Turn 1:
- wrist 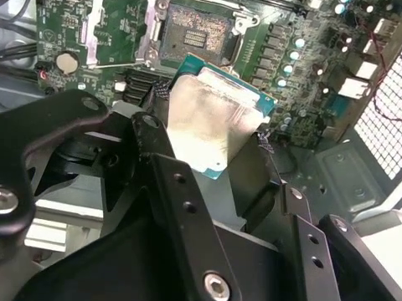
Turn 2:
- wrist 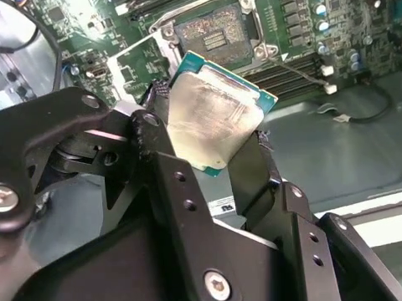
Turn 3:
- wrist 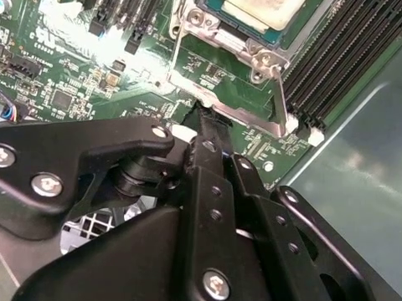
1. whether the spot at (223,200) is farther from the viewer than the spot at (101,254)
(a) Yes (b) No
(a)
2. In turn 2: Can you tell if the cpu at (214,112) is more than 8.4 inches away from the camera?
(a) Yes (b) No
(b)
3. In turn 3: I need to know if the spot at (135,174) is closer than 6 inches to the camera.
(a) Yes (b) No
(a)
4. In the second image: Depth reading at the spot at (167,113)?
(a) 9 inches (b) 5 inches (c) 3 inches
(b)
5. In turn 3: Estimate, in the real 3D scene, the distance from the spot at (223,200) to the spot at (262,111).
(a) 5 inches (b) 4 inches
(a)
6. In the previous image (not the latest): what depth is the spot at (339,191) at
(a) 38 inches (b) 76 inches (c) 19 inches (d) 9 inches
(d)
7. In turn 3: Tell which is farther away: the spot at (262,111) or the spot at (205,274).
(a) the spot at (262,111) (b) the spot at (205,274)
(a)
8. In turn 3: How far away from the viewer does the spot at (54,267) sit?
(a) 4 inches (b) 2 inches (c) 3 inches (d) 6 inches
(b)
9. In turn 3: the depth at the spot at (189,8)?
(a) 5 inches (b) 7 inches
(b)
